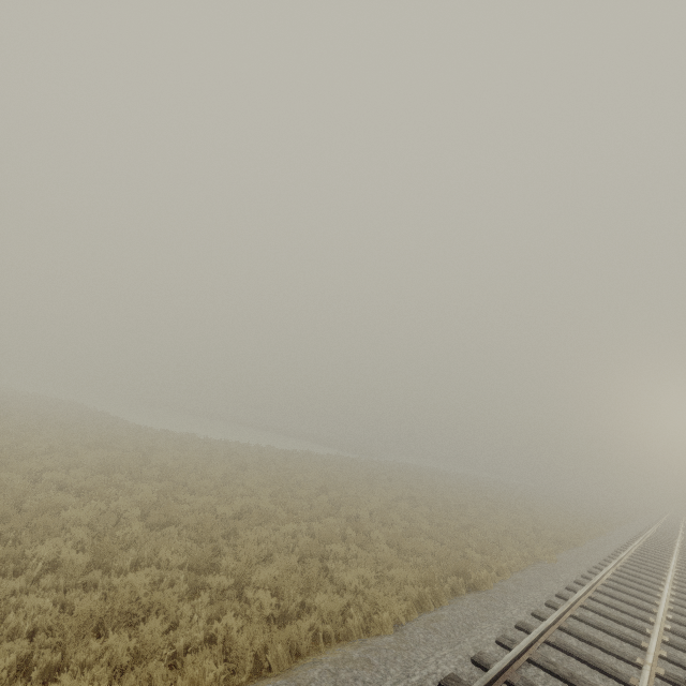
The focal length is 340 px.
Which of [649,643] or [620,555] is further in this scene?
[620,555]

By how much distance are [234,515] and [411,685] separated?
8163 millimetres

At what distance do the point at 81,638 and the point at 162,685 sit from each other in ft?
5.35

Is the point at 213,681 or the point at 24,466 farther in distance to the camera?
the point at 24,466

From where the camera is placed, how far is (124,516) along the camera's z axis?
9.75 meters

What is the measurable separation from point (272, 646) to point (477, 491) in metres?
31.3

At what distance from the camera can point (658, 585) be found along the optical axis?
12.3 metres

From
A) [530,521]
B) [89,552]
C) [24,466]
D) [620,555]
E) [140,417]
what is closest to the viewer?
[89,552]

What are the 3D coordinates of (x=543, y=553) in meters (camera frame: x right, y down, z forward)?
(8.35, 8.75, 14.25)

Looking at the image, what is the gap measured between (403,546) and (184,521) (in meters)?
7.07

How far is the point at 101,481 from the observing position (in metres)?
11.8

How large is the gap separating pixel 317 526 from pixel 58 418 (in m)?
22.1

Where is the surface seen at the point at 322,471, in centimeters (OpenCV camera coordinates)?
(-148, 904, 2422)

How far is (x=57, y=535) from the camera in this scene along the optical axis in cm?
796

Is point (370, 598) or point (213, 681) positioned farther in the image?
point (370, 598)

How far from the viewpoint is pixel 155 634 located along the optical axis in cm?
528

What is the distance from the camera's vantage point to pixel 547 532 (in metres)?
18.4

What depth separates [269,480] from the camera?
61.7ft

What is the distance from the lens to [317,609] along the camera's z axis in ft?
22.7

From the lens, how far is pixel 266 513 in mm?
11828

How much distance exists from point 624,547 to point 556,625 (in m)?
15.3

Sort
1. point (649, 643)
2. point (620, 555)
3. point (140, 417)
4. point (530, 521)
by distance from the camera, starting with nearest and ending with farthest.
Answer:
point (649, 643) → point (620, 555) → point (530, 521) → point (140, 417)

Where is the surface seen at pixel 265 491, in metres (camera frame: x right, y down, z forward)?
(-3.38, 6.45, 14.91)
